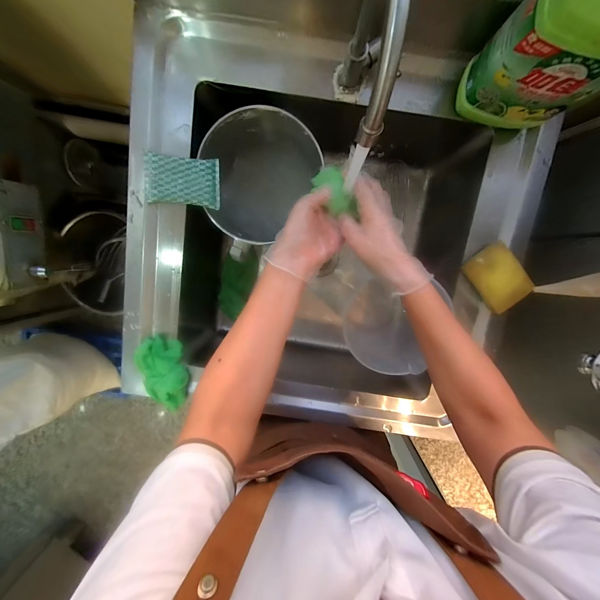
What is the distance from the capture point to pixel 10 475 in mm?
1709

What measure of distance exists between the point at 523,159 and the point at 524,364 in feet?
1.40

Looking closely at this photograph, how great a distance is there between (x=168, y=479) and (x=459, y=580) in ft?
0.71

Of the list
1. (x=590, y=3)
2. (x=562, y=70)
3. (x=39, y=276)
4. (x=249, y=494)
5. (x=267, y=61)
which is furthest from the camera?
(x=39, y=276)

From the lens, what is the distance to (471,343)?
1.070ft

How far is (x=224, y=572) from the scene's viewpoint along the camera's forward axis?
0.509ft

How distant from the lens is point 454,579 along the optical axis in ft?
0.60

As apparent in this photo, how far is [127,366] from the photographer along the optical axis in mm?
529

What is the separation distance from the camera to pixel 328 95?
1.478 ft

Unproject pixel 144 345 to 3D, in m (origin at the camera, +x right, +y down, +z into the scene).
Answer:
(-0.294, 0.086, 0.507)

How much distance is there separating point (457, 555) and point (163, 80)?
697 millimetres

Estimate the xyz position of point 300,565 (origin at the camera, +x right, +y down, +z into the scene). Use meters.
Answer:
(0.000, 0.173, 0.175)

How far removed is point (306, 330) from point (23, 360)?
966 mm

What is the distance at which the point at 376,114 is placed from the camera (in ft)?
0.80

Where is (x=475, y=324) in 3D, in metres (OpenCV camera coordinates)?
(0.328, 0.045, 0.502)

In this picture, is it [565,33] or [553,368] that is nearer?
[565,33]

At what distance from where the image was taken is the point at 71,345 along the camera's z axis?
1.14m

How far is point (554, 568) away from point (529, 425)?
0.15m

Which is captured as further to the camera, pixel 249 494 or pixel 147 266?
pixel 147 266

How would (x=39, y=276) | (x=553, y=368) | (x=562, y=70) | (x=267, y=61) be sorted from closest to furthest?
(x=562, y=70) → (x=267, y=61) → (x=553, y=368) → (x=39, y=276)

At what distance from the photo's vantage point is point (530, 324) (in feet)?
1.89

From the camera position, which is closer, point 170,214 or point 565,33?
point 565,33
